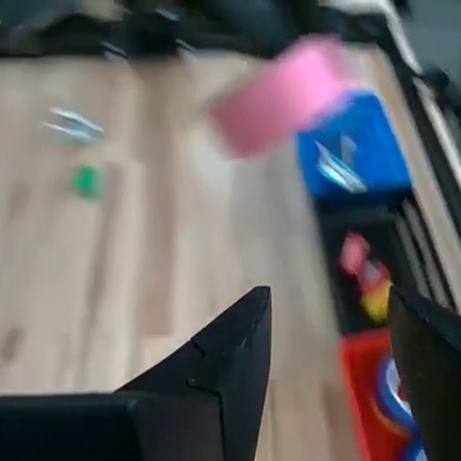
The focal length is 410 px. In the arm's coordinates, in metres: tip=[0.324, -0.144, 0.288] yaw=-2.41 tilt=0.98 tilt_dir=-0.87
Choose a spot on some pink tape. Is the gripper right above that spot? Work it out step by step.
Pink tape: pixel (295, 94)
Going straight down, the gripper lands at: (290, 455)
Gap right in the image ≈ -0.011 m
Gap up in the image ≈ 0.087 m
Image right, in the arm's axes = (cos(yaw), sin(yaw)) = (cos(-2.41), sin(-2.41)) = (-0.744, -0.668)
Image up, in the arm's axes = (-sin(yaw), cos(yaw)) = (0.668, -0.744)
Move = gap right · image right + gap up · image up = -0.011 · (-0.744, -0.668) + 0.087 · (0.668, -0.744) = (0.066, -0.057) m
Target = tip + move = (0.324, -0.144) + (0.066, -0.057) = (0.390, -0.201) m
Length of the move = √(0.066² + (-0.057)²) = 0.087 m
Lined up (within 0.02 m)? 0.087 ≥ 0.02, so no
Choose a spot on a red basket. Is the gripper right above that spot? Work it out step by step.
Red basket: pixel (383, 437)
Going straight down, the gripper lands at: (290, 455)
Gap right in the image ≈ 0.081 m
Gap up in the image ≈ 0.014 m
Image right, in the arm's axes = (cos(yaw), sin(yaw)) = (cos(-2.41), sin(-2.41)) = (-0.744, -0.668)
Image up, in the arm's axes = (-sin(yaw), cos(yaw)) = (0.668, -0.744)
Move = gap right · image right + gap up · image up = 0.081 · (-0.744, -0.668) + 0.014 · (0.668, -0.744) = (-0.051, -0.065) m
Target = tip + move = (0.324, -0.144) + (-0.051, -0.065) = (0.273, -0.209) m
Length of the move = √((-0.051)² + (-0.065)²) = 0.083 m
Lined up (within 0.02 m)? 0.083 ≥ 0.02, so no
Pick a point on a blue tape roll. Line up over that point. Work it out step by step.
Blue tape roll: pixel (395, 407)
Going straight down, the gripper lands at: (290, 455)
Gap right in the image ≈ 0.081 m
Gap up in the image ≈ 0.028 m
Image right, in the arm's axes = (cos(yaw), sin(yaw)) = (cos(-2.41), sin(-2.41)) = (-0.744, -0.668)
Image up, in the arm's axes = (-sin(yaw), cos(yaw)) = (0.668, -0.744)
Move = gap right · image right + gap up · image up = 0.081 · (-0.744, -0.668) + 0.028 · (0.668, -0.744) = (-0.042, -0.075) m
Target = tip + move = (0.324, -0.144) + (-0.042, -0.075) = (0.282, -0.219) m
Length of the move = √((-0.042)² + (-0.075)²) = 0.086 m
Already lined up (within 0.02 m)? 0.086 ≥ 0.02, so no
